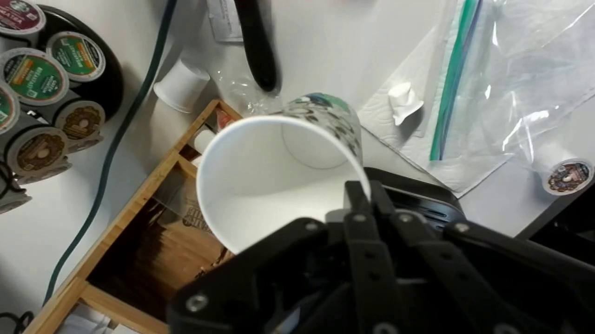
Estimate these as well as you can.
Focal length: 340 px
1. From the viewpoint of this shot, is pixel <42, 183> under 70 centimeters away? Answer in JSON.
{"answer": true}
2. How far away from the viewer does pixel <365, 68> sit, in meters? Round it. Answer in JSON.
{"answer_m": 0.38}
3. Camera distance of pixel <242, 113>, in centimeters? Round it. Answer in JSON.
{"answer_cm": 42}
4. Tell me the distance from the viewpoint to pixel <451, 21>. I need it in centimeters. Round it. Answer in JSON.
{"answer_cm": 34}
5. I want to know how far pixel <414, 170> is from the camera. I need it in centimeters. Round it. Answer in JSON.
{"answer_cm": 44}
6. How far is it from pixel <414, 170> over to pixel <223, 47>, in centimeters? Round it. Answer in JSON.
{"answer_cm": 28}
